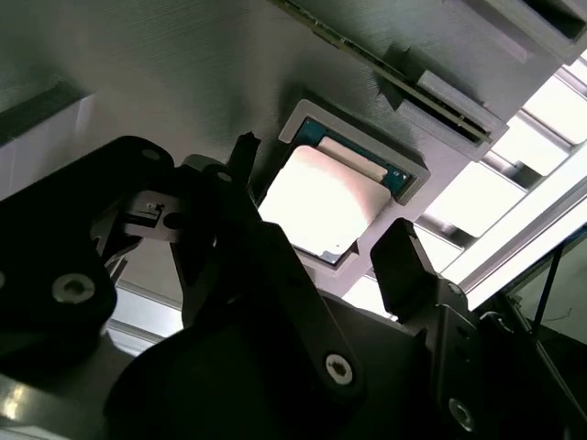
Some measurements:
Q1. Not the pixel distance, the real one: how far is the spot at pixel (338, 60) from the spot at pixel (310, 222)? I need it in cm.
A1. The spot at pixel (338, 60) and the spot at pixel (310, 222) sit about 6.2 cm from each other.

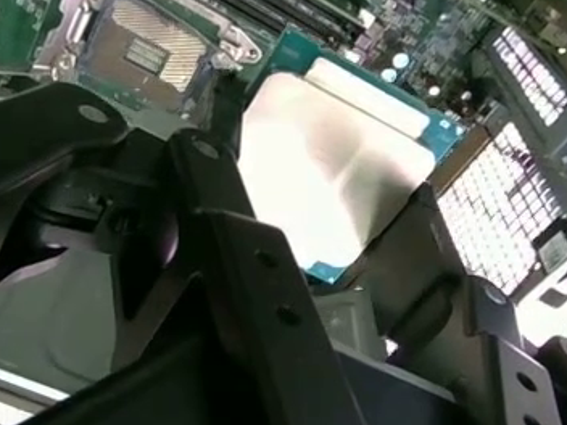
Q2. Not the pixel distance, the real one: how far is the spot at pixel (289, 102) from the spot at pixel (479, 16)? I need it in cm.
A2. The spot at pixel (289, 102) and the spot at pixel (479, 16) sit about 20.6 cm from each other.

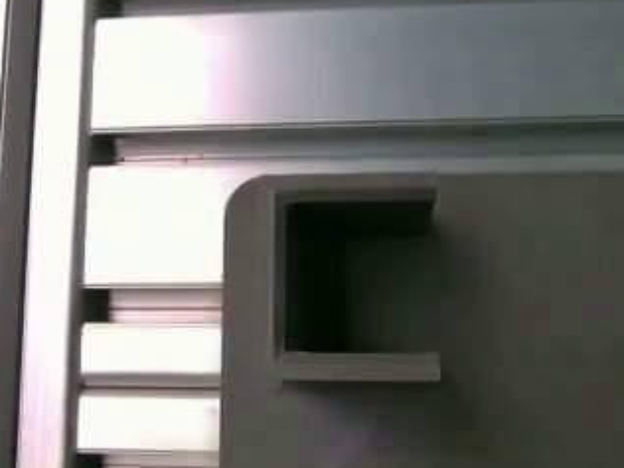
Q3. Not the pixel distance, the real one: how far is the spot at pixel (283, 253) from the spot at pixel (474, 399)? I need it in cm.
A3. The spot at pixel (283, 253) and the spot at pixel (474, 399) sit about 5.8 cm from each other.

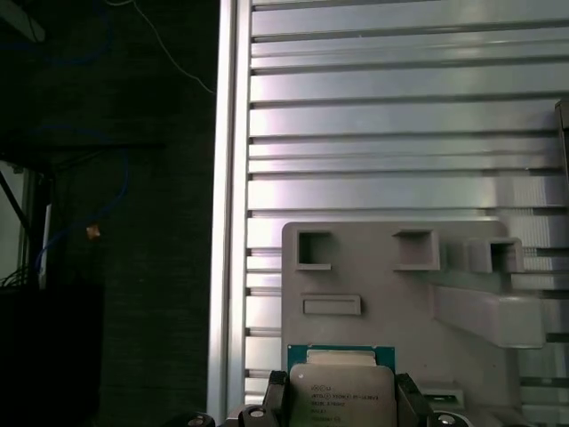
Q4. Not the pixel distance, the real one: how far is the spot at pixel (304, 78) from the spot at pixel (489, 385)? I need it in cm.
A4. The spot at pixel (304, 78) and the spot at pixel (489, 385) sit about 35.9 cm from each other.

